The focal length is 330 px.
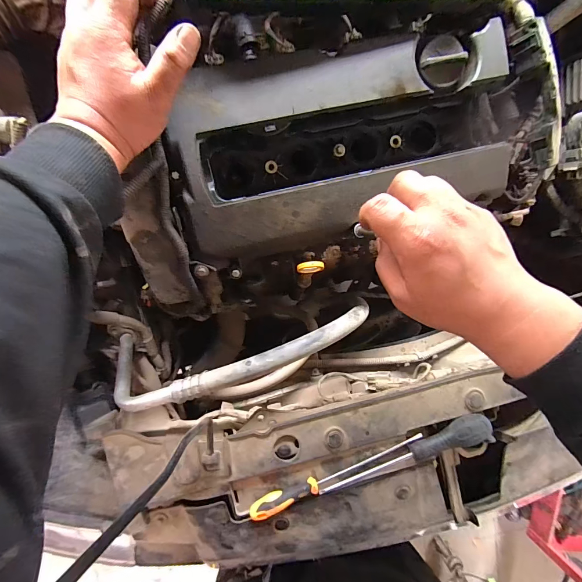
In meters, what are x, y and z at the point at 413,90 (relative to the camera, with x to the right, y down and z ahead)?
(0.137, -0.225, 0.370)

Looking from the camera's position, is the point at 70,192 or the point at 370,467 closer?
the point at 70,192

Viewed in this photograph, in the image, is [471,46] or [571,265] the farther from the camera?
[571,265]

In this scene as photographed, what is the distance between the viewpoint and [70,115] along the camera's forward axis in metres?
0.270

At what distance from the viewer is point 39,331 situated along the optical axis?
0.195 metres

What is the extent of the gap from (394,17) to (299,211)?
269 mm

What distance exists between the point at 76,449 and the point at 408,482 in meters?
0.416

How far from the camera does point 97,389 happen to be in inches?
18.86

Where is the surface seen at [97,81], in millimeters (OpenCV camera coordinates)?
(-157, -170, 267)

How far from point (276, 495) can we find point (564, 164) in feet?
2.028

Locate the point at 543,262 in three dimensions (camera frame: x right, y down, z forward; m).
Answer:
(0.580, -0.066, 0.759)

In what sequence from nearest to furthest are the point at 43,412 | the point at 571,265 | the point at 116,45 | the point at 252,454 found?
the point at 43,412 → the point at 116,45 → the point at 252,454 → the point at 571,265

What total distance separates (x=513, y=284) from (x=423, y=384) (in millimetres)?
230

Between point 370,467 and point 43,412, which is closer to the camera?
point 43,412

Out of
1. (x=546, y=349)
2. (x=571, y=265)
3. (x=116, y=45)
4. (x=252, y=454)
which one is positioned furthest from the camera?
(x=571, y=265)

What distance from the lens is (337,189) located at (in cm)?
38.6

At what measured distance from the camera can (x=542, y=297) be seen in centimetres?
24.2

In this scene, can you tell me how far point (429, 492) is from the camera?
1.411ft

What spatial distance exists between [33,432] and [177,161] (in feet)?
0.921

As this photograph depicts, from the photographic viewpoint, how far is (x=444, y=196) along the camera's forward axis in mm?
262

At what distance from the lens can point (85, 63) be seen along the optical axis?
0.871ft

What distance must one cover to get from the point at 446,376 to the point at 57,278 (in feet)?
1.471

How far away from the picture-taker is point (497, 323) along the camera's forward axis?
0.788 ft
